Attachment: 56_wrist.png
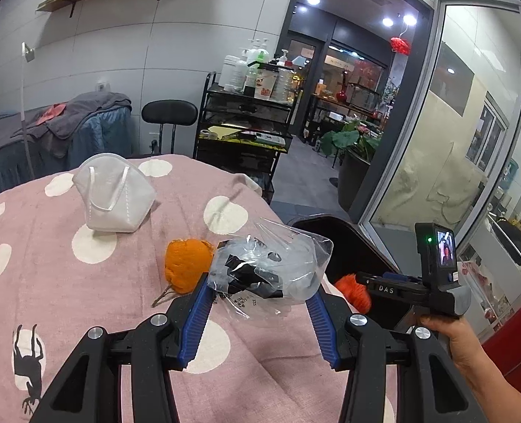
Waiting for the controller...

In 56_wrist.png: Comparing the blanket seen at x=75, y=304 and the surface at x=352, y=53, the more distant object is the surface at x=352, y=53.
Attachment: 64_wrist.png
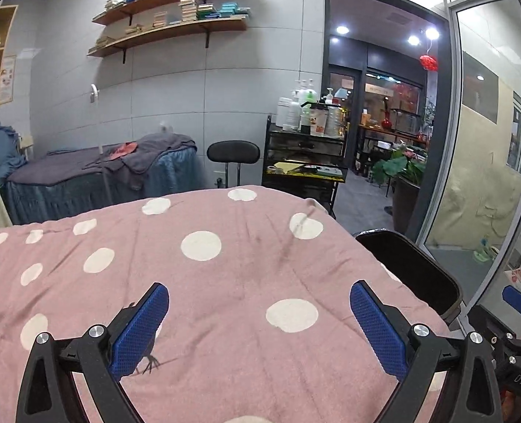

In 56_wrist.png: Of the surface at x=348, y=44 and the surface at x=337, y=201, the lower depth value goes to the surface at x=337, y=201.
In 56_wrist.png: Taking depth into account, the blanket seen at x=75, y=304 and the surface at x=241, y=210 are 26.1 cm apart.
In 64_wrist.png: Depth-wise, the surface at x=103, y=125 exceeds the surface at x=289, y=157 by 44.7 cm.
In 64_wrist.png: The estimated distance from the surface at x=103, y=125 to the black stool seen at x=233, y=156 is 121.5 cm.
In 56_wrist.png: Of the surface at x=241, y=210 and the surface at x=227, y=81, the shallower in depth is the surface at x=241, y=210.
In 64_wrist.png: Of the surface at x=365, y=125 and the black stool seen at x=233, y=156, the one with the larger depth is the surface at x=365, y=125.
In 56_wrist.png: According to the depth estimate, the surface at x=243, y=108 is 78.7 cm from the camera.
